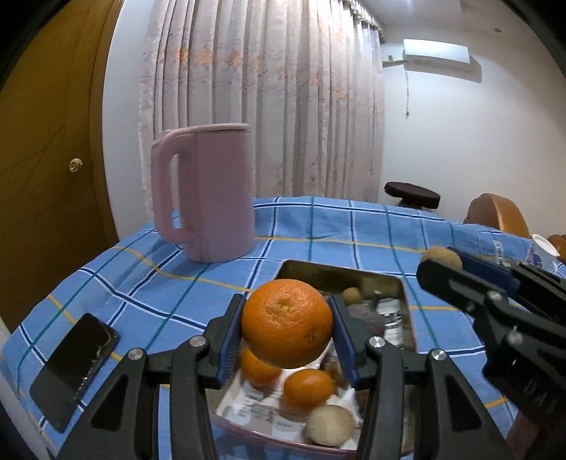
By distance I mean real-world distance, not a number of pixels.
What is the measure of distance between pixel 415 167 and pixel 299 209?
242.7cm

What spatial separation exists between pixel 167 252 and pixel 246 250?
14.2 centimetres

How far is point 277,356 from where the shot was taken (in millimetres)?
87

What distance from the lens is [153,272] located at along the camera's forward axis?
0.289 m

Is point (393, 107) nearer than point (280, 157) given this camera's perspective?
No

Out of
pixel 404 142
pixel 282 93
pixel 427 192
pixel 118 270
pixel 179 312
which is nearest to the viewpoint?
pixel 179 312

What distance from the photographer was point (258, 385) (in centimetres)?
14.7

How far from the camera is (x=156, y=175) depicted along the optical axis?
0.227 metres

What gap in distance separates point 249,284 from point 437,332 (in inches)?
9.99

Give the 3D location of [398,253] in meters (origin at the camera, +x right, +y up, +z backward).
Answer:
(0.208, -0.018, -0.362)

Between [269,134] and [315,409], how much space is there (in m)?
1.257

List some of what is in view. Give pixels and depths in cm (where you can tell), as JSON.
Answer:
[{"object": "held orange", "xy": [287, 323], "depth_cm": 9.0}, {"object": "tin", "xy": [341, 278], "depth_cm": 25.6}, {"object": "plain pale pink jug", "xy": [209, 191], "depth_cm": 29.3}, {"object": "phone", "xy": [76, 364]}, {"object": "tablecloth", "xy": [318, 226], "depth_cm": 41.3}]

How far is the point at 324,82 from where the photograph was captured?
120.6 cm

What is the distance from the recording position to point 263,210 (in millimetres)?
451

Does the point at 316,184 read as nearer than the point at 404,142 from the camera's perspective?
Yes

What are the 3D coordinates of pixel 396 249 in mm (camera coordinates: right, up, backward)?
(209, -11, -370)

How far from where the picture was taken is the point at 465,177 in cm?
176.5

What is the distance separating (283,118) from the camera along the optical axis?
1.105 m
